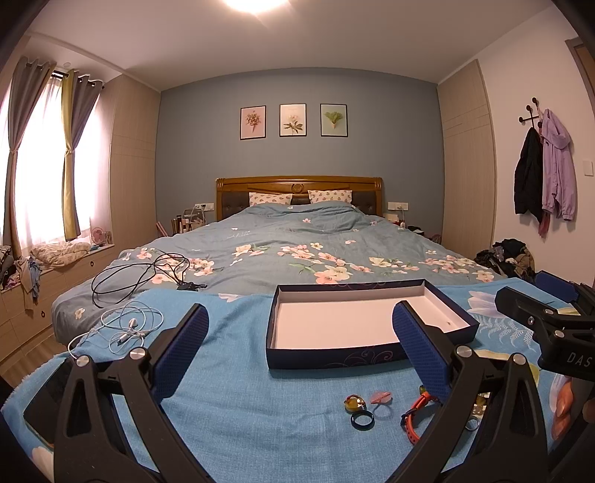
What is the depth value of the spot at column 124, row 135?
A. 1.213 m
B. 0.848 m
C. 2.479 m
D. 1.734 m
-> D.
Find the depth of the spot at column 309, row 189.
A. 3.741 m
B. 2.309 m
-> B.
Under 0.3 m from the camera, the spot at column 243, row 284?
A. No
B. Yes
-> A.
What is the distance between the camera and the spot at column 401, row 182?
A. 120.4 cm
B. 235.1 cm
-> B.
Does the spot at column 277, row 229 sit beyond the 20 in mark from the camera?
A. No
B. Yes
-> B.
